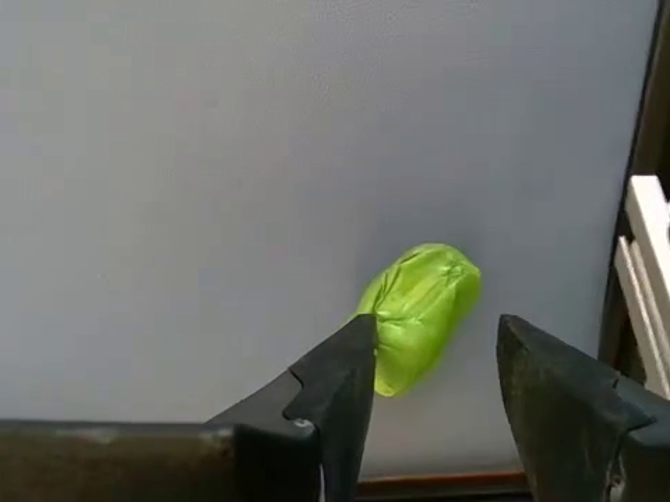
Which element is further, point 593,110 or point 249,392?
point 593,110

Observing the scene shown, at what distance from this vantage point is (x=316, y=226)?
130 mm

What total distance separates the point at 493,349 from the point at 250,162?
0.097 meters

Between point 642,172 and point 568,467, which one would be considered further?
point 642,172

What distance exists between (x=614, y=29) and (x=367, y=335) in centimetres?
10.0

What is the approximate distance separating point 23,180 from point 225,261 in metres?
0.055

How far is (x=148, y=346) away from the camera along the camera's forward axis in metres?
0.146

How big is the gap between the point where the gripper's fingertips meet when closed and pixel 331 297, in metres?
0.039

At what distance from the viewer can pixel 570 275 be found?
0.136 m

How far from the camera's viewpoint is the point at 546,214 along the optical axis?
128 mm

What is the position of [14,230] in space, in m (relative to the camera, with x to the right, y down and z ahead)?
(-0.087, -0.005, 0.132)

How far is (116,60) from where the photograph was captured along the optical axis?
0.377 ft

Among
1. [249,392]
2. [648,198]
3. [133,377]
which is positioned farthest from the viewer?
[133,377]

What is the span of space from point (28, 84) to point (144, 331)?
0.072 m

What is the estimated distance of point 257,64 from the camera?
0.114 m

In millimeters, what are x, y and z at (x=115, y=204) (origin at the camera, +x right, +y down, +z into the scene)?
(-59, -13, 129)

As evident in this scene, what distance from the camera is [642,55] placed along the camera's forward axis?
0.366 feet

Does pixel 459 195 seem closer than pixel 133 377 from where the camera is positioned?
Yes

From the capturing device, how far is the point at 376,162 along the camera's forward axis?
12.3cm

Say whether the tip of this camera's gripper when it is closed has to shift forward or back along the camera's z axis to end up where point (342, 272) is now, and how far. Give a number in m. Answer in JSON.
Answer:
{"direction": "forward", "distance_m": 0.028}

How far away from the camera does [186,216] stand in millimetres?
130

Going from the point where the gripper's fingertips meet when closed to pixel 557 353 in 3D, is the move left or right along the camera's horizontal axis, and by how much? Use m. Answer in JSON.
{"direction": "right", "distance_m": 0.019}

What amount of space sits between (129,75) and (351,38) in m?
0.055

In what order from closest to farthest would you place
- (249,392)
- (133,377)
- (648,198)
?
(249,392), (648,198), (133,377)

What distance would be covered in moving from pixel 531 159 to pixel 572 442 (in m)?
0.081

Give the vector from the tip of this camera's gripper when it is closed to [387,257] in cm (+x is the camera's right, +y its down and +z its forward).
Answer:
(-0.6, -1.8, 2.6)

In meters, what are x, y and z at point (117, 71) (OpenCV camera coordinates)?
(-0.053, -0.044, 0.116)
